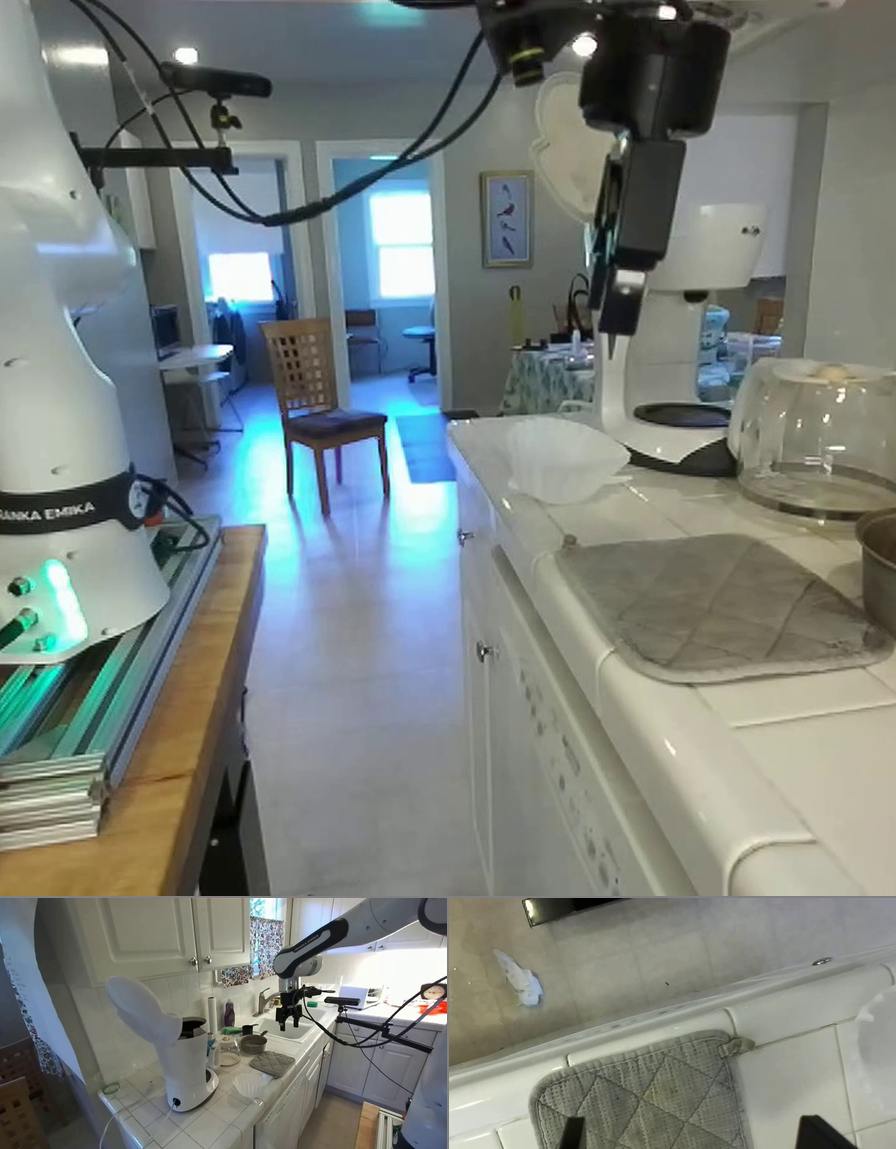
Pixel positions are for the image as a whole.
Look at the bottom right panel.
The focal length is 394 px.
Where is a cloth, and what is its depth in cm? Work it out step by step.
Pixel: (655, 1118)
Edge pixels: (537, 1138), (746, 1119)
Size in the image = sqrt((746 - 537)^2 + (1138 - 1119)^2) = 210 px
True size: about 20.1 cm
Distance from the camera = focal length * true size / size in the image = 394 * 20.1 / 210 = 37.7 cm
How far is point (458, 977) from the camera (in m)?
1.216
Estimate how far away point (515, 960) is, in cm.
120.6
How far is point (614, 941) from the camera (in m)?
1.205
